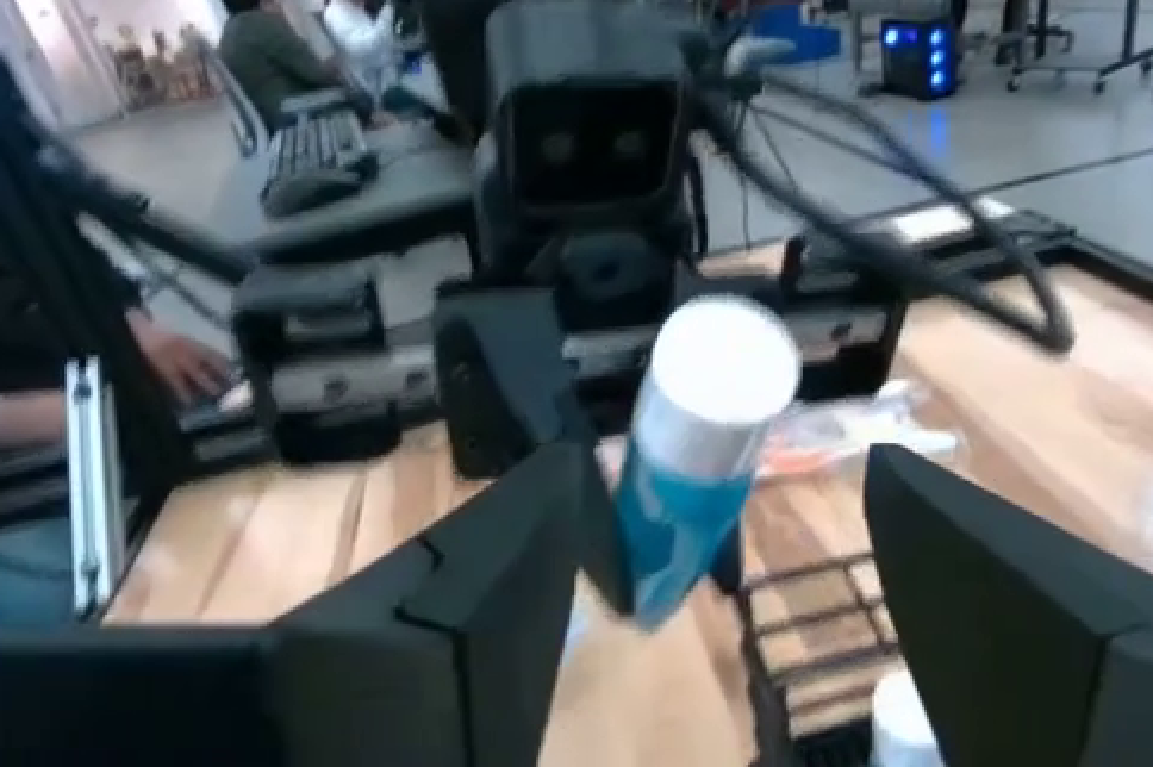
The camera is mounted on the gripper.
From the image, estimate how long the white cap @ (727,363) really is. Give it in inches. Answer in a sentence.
It's 1.2 inches long.
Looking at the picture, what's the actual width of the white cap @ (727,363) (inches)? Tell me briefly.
Probably around 0.8 inches.
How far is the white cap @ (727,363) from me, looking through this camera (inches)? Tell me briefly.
Approximately 4.7 inches.
